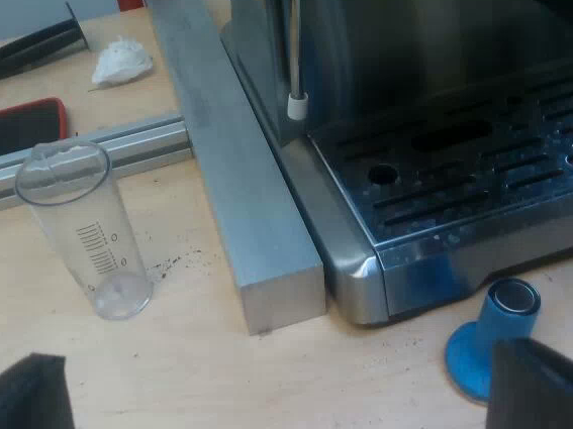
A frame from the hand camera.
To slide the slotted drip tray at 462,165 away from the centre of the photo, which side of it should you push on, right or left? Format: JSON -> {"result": "left"}
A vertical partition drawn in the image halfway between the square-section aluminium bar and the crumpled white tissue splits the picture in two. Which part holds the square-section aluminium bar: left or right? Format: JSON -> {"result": "right"}
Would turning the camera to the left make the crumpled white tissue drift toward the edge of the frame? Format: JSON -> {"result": "no"}
